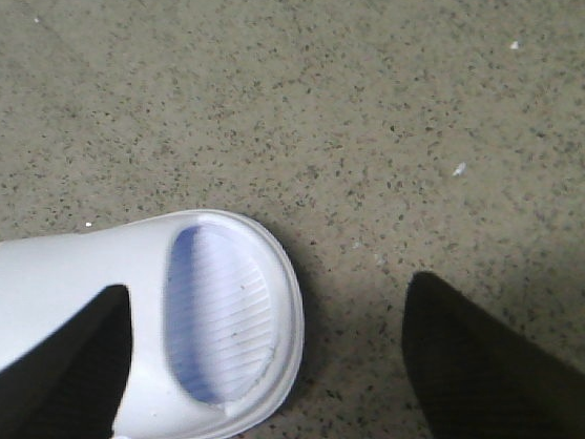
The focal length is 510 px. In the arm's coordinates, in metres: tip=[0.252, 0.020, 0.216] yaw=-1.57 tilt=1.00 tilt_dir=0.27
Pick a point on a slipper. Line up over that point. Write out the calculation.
Slipper: at (213, 299)
Spot straight below the gripper: (376, 391)
Error right in the picture ≈ -0.058 m
Error up in the picture ≈ 0.038 m
Picture right, in the arm's axes = (cos(yaw), sin(yaw)) = (cos(-1.57), sin(-1.57)) = (0.001, -1.000)
Picture up, in the arm's axes = (-sin(yaw), cos(yaw)) = (1.000, 0.001)
Move = error right * picture right + error up * picture up = -0.058 * (0.001, -1.000) + 0.038 * (1.000, 0.001) = (0.038, 0.058) m
Target = tip + move = (0.252, 0.020) + (0.038, 0.058) = (0.290, 0.078) m
Length of the move = sqrt(0.038^2 + 0.058^2) = 0.069 m
Lined up before the move (within 0.02 m)? 0.069 >= 0.02, so no
